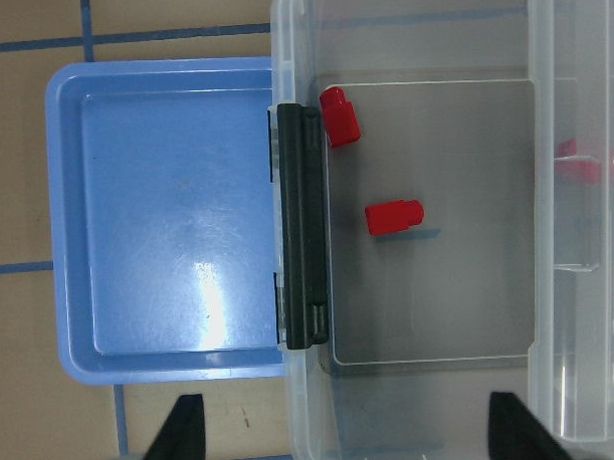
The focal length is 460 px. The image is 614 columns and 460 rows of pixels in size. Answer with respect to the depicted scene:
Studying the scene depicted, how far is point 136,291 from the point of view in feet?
1.672

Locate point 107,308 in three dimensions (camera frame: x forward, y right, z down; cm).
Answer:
(51.0, -21.8, 8.6)

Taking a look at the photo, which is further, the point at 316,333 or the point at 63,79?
the point at 63,79

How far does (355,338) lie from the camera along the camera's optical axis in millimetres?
513

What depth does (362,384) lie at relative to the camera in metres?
0.515

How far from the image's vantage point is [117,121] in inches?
19.91

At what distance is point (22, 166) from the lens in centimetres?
50.9

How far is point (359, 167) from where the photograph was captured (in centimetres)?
50.9

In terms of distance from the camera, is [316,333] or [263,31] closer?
[316,333]

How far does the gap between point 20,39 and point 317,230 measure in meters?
0.415

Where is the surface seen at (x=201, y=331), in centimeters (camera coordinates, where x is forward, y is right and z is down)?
(51.1, -11.5, 11.2)

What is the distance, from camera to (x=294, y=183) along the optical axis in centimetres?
33.8

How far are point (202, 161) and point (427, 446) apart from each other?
0.403 metres

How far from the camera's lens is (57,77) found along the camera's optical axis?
0.484 m

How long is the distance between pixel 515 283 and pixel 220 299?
1.070 ft

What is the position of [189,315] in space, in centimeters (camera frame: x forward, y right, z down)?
(51.1, -12.8, 9.4)

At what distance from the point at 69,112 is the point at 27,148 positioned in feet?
0.212

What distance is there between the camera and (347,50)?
0.507 m

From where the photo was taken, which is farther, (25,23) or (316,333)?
(25,23)

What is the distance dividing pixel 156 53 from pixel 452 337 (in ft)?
1.482

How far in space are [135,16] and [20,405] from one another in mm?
444
